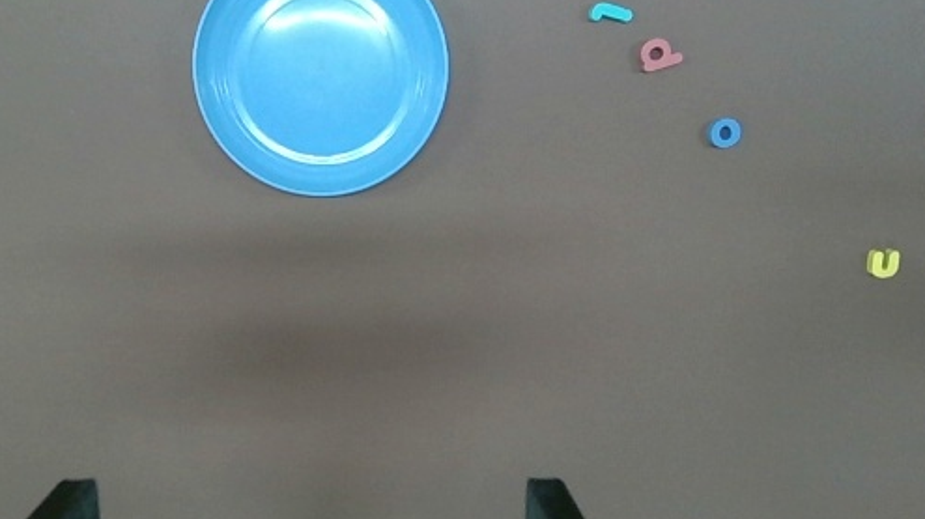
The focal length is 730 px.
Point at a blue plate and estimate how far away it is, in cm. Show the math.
Position in the image: (320, 49)
Edge pixels: (193, 66), (447, 66)
Size in the image = 447 − 193 = 254 px
Actual size ≈ 19.8 cm
Distance = focal length × actual size / size in the image = 730 × 19.8 / 254 = 56.9 cm
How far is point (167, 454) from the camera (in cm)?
65.3
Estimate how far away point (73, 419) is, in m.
0.643
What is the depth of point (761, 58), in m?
0.591
